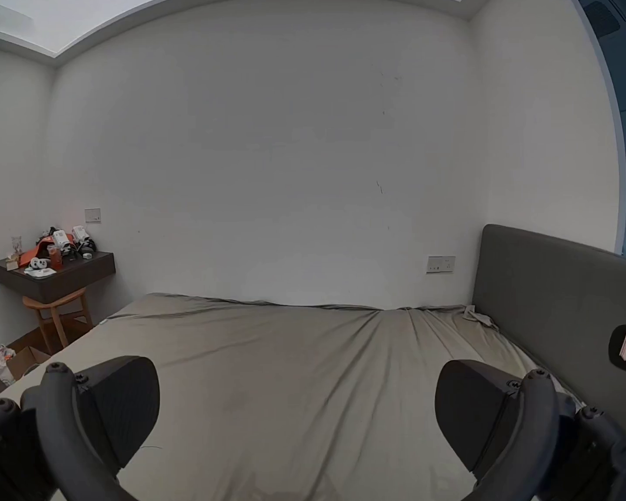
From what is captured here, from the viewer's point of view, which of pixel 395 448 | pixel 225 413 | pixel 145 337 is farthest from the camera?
pixel 145 337

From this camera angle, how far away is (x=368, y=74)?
1.082m

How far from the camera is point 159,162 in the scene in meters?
1.186

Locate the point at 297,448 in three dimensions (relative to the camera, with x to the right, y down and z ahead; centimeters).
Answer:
(-3.3, 49.6, 49.1)

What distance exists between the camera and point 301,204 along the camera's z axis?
1237 millimetres

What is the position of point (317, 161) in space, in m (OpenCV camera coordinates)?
(0.026, -0.448, 1.191)

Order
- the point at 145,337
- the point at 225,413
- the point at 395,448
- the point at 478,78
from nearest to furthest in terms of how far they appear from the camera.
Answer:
1. the point at 395,448
2. the point at 225,413
3. the point at 145,337
4. the point at 478,78

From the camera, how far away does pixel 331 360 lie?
0.879 metres

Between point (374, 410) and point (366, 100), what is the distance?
4.414ft

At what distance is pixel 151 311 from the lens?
44.04 inches

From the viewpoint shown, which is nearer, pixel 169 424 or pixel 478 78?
pixel 169 424

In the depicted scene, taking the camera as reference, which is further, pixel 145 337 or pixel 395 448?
pixel 145 337

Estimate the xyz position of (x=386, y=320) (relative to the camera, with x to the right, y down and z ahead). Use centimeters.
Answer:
(38.0, 36.1, 121.0)

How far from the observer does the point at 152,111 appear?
111.7 cm

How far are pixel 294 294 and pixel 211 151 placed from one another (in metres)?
0.901

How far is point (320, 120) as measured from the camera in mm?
1144

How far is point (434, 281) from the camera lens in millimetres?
1321

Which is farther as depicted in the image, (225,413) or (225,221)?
(225,221)

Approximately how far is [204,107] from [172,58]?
0.467 m

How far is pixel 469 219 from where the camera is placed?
1240mm

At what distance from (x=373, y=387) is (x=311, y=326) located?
47.1cm

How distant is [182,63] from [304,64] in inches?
29.16

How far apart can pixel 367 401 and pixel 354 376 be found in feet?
0.426
